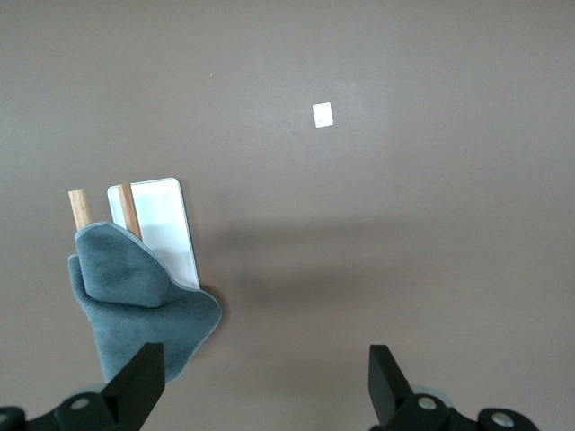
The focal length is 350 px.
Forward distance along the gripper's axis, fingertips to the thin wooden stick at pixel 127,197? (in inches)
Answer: Approx. 9.5 in
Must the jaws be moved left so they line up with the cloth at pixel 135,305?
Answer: Yes
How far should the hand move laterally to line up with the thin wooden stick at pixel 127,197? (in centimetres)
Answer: Left by 17.8 cm
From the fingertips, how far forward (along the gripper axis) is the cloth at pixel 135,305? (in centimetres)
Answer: Approx. 23.4 cm
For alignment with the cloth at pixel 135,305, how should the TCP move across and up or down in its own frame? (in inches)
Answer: Left by 6.7 in, down by 2.3 in
